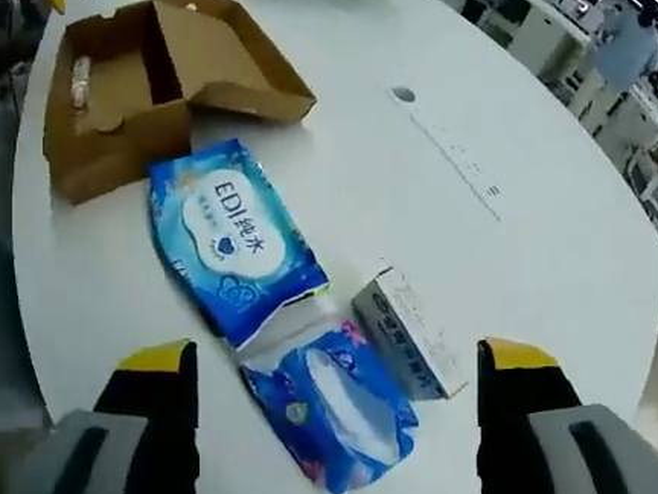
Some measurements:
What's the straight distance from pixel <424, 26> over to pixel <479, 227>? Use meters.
0.596
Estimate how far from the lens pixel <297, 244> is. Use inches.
11.1
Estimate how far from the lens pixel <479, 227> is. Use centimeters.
38.2
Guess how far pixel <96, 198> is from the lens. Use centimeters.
28.3
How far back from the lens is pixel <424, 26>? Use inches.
25.5
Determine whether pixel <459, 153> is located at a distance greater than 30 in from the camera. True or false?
false
